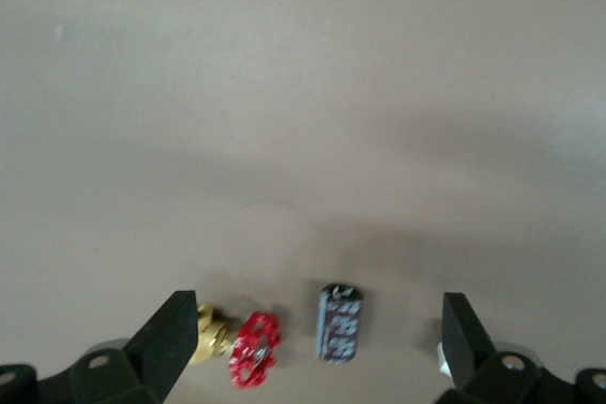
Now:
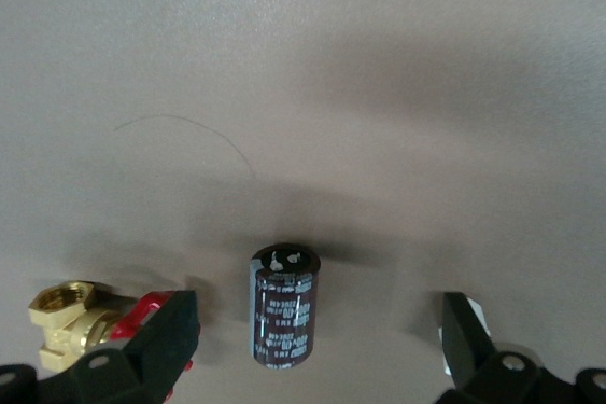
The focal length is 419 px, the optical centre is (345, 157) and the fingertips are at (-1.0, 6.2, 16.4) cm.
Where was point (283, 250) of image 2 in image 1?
[341, 285]
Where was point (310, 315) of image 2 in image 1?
[357, 327]
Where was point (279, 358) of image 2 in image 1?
[335, 356]
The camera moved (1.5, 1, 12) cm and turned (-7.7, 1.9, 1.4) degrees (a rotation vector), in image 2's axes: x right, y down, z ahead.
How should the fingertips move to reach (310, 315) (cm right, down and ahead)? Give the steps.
In image 1: (357, 327)
Lens distortion: small
With the camera's turn undone = (357, 327) rotated by (7.7, -1.9, -1.4) degrees = (346, 264)
Parallax in y = 264 - 315 = -51 px
Pixels from centre = 264 - 157 = 107 px
Depth = (focal length * move down - pixels from centre * move ahead) / parallax = (419 * 1 - 107 * 12) / (-51) = (419 - 1284) / (-51) = -865 / (-51) = 17.0 cm
Right of the camera = (x - centre x) * depth / focal length = (310 - 345) * 17.0 / 419 = -1.4 cm
Down from the camera = (y - centre y) * depth / focal length = (315 - 157) * 17.0 / 419 = 6.4 cm
From the fingertips = (right, down, depth) - fingertips = (-1.4, 6.4, 17.0) - (-1.0, 6.2, 16.4) = (-0.4, 0.2, 0.6) cm
Between the fingers? yes
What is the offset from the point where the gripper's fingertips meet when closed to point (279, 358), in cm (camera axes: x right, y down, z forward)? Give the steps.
In image 1: (335, 356)
Lens distortion: small
With the camera's turn undone = (335, 356) rotated by (7.7, -1.9, -1.4) degrees = (326, 291)
Parallax in y = 291 - 358 = -67 px
Pixels from centre = 291 - 157 = 134 px
Depth = (focal length * move down - pixels from centre * move ahead) / parallax = (419 * 1 - 134 * 12) / (-67) = (419 - 1608) / (-67) = -1189 / (-67) = 17.7 cm
Right of the camera = (x - centre x) * depth / focal length = (279 - 345) * 17.7 / 419 = -2.8 cm
Down from the camera = (y - centre y) * depth / focal length = (358 - 157) * 17.7 / 419 = 8.5 cm
From the fingertips = (right, down, depth) - fingertips = (-2.8, 8.5, 17.7) - (-1.0, 6.2, 16.4) = (-1.8, 2.3, 1.3) cm
Between the fingers? no
